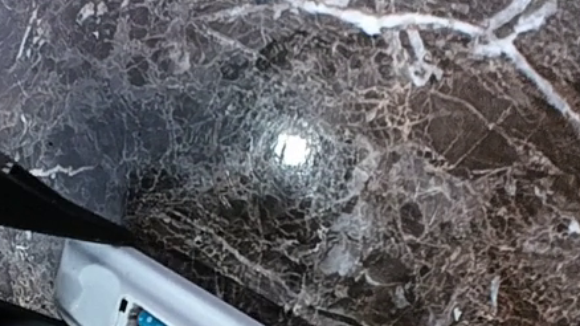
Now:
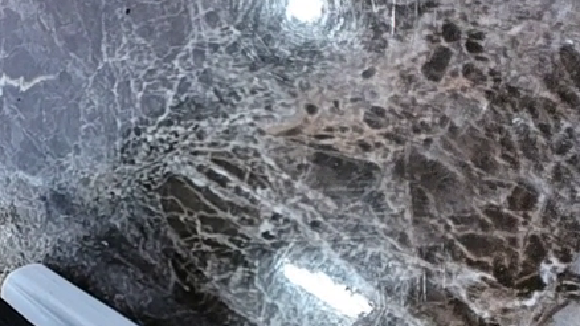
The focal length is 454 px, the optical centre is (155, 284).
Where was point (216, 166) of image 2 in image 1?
[175, 211]
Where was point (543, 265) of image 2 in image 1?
[318, 231]
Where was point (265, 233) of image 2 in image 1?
[197, 242]
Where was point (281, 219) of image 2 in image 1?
[204, 233]
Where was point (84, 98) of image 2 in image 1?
[109, 180]
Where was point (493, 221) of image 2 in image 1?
[294, 216]
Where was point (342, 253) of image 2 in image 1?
[231, 245]
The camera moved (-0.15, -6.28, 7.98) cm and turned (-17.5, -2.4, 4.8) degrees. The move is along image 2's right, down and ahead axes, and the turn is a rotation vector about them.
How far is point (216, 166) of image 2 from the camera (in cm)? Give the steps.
Same point in image 1: (175, 211)
Lens distortion: small
With the camera's turn undone = (175, 211) rotated by (17.5, 2.4, -4.8) degrees = (184, 54)
Parallax in y = 54 - 166 = -112 px
Pixels from centre = 54 - 284 = -230 px
Depth = (focal length · move down - pixels from centre · move ahead) / parallax = (454 · (-6.28) - (-230) · 7.98) / (-112) = (-2851.12 - (-1835.4)) / (-112) = -1015.72 / (-112) = 9.1 cm
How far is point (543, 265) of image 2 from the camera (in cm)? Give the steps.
Same point in image 1: (318, 231)
Lens distortion: too large to triangulate
Depth by eye ≈ 5.2 cm
